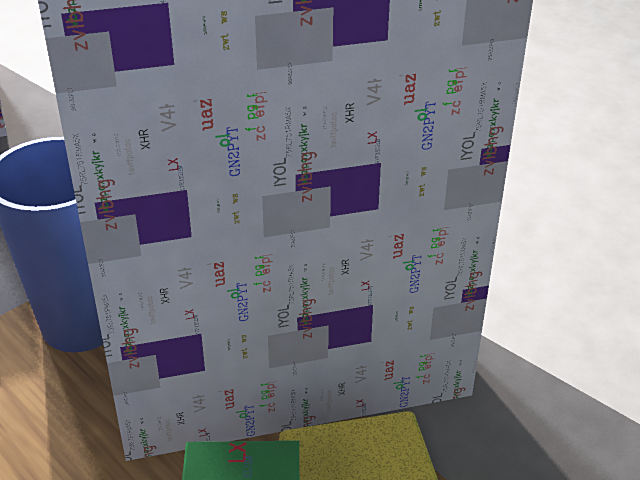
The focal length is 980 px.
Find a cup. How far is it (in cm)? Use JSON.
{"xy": [49, 243], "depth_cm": 51.3}
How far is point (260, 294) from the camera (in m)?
0.463
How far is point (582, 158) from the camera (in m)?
2.010
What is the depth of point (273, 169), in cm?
42.0
